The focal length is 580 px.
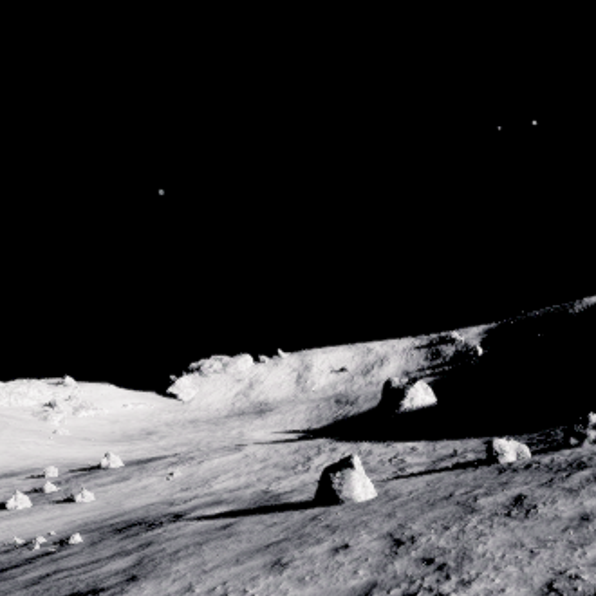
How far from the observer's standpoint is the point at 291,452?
37261 mm

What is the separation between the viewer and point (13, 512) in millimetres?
27929

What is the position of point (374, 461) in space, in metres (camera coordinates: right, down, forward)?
(4.11, 8.90, 29.38)

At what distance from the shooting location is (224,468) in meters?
34.5

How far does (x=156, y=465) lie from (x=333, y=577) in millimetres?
34638

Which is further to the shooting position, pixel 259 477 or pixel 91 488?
pixel 91 488

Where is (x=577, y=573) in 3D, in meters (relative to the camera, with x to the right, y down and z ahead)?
(3.54, 3.51, 6.60)

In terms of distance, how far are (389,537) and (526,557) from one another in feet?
9.66

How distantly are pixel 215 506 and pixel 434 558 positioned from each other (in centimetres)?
1294

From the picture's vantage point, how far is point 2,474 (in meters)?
55.4

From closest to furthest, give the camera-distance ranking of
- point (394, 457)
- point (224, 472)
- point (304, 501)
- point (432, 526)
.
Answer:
point (432, 526) < point (304, 501) < point (394, 457) < point (224, 472)

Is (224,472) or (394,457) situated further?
(224,472)

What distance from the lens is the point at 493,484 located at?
43.5ft

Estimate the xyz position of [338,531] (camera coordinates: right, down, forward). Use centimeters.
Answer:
(84, 484, 1107)

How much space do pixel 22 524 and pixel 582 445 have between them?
72.5 feet

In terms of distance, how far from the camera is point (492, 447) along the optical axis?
59.8 feet

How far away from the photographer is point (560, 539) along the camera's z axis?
8.04 m

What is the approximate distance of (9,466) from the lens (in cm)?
6411

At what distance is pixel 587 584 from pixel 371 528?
514 cm

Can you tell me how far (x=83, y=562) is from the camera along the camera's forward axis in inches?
512

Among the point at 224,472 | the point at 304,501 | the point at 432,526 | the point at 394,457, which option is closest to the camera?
the point at 432,526

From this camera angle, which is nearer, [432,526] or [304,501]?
[432,526]

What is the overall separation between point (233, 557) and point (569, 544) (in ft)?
20.2
